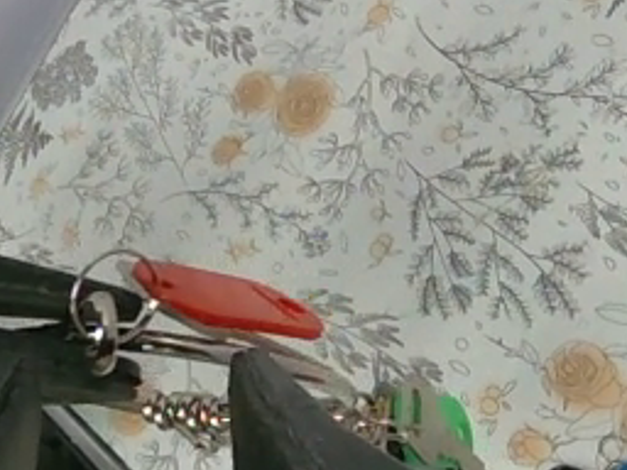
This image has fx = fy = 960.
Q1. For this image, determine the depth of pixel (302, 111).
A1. 56.6 cm

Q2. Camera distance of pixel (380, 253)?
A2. 51.1 cm

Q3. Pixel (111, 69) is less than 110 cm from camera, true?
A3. yep

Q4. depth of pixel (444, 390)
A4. 47.0 cm

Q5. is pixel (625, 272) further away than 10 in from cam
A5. yep

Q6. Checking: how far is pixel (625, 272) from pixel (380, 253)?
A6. 11.9 cm

